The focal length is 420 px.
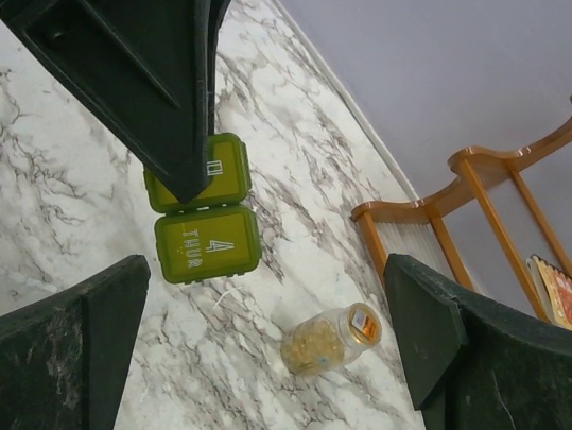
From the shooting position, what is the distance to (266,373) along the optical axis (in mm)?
388

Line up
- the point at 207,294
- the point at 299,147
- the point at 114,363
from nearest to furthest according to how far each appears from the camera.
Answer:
the point at 114,363 < the point at 207,294 < the point at 299,147

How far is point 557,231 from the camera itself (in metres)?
0.587

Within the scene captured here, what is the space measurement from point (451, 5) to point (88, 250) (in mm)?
579

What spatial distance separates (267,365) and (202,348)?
6.7 centimetres

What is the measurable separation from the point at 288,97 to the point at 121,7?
50.0 centimetres

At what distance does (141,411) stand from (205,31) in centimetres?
28.3

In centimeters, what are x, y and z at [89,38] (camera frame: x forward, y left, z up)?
(14.5, 6.9, 6.2)

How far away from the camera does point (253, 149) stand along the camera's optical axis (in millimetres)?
528

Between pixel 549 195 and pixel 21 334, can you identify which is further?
pixel 549 195

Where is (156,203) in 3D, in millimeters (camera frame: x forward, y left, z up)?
(169, 53, 5)

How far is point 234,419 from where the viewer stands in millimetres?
351

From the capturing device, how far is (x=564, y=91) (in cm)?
53.5

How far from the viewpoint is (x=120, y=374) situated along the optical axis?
0.123 m

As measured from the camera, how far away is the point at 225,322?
0.391 metres

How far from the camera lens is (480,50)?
58.8 cm

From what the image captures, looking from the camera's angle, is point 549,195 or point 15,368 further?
point 549,195

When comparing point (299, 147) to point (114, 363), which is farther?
point (299, 147)

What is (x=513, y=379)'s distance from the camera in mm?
69

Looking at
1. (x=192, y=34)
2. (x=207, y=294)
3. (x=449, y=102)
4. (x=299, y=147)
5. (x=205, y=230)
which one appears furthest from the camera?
(x=449, y=102)

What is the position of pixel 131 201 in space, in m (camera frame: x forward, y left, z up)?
(0.396, 0.147, 0.013)

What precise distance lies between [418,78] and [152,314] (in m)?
0.538

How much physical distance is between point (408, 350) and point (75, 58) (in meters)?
0.147
